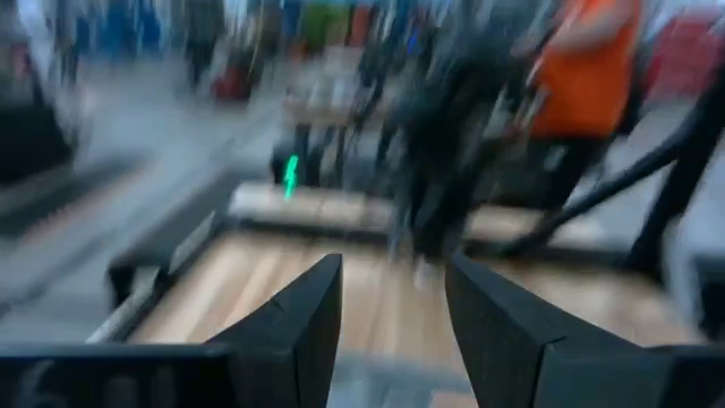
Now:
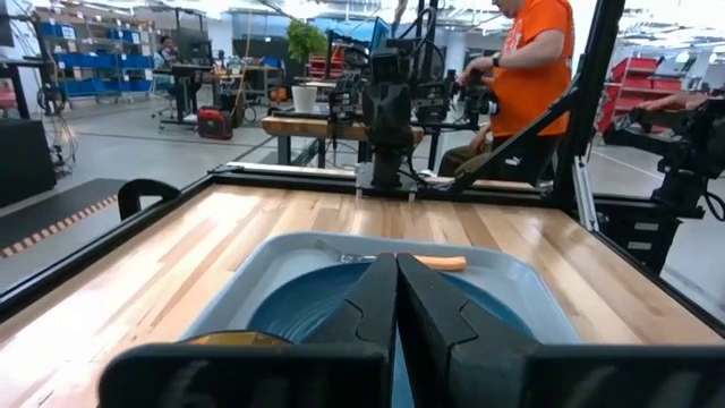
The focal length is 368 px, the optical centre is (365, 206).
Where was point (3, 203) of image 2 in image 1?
[23, 182]
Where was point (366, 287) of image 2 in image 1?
on the gripper
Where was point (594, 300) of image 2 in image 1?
out of view
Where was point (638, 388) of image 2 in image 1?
on the gripper
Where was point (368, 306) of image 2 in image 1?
on the gripper
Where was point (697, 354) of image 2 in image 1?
on the gripper
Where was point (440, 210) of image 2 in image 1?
hidden
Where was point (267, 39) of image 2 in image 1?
out of view
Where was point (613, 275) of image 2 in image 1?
out of view
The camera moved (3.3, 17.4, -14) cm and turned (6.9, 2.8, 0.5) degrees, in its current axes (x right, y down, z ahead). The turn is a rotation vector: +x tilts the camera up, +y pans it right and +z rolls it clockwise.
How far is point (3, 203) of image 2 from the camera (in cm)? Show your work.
Same point in image 1: (23, 182)
Lens distortion: small
With the camera's turn undone = (23, 182) rotated by (-6.9, -2.8, -0.5) degrees = (-12, 230)
Parallax in y = 230 - 203 = 27 px
Pixels from centre = 230 - 206 = 24 px
Depth = (focal length * move down - pixels from centre * move ahead) / parallax = (368 * 17.4 - 24 * (-14)) / 27 = (6403.2 - (-336)) / 27 = 6739.2 / 27 = 249.6 cm
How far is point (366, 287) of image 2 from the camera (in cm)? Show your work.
Same point in image 1: it moves with the camera, so can't triangulate
Depth by eye ~ 8.1 cm
